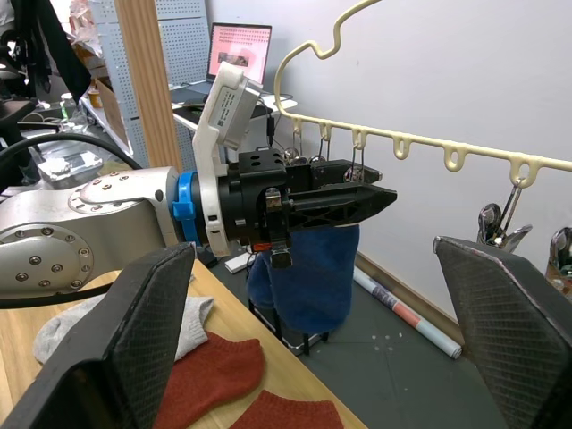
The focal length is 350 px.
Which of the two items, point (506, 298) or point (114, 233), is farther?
point (114, 233)

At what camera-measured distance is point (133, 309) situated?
66 millimetres

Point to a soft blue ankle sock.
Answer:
[307,273]

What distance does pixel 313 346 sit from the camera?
113.3 cm

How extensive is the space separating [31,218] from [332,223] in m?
0.172

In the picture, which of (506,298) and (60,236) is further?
(60,236)

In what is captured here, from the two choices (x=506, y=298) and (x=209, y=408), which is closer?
(x=506, y=298)

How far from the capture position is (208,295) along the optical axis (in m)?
0.442

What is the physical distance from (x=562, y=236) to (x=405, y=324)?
1.130 meters

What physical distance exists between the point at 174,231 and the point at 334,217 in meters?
0.100

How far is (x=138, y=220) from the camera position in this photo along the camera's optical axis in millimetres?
208

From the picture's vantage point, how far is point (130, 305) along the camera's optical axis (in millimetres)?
66

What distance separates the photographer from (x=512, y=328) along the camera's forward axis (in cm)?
7.1

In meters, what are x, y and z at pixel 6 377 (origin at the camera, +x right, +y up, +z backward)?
(-0.283, -0.167, -0.349)

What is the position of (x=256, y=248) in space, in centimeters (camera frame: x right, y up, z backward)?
(-2.0, -2.5, -23.9)

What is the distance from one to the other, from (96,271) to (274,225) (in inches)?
4.49

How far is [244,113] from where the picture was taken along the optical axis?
0.203 m

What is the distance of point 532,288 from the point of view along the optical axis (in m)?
0.069
